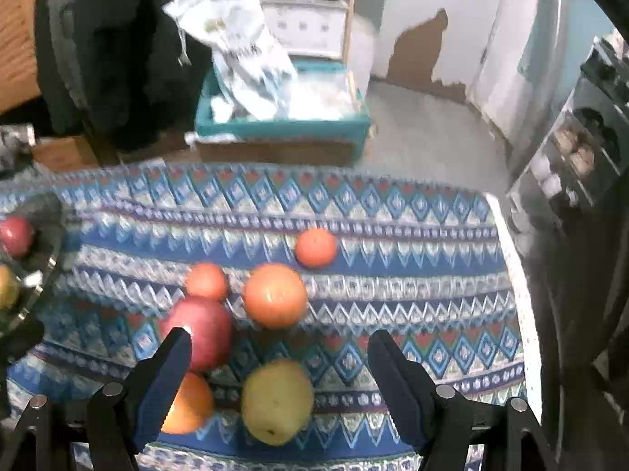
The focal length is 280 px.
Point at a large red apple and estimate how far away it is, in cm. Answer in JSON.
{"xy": [206, 319], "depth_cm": 22.8}
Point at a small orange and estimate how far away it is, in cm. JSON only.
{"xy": [193, 405], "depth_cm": 19.8}
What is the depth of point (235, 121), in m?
0.48
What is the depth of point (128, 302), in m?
0.29
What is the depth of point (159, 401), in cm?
7.6
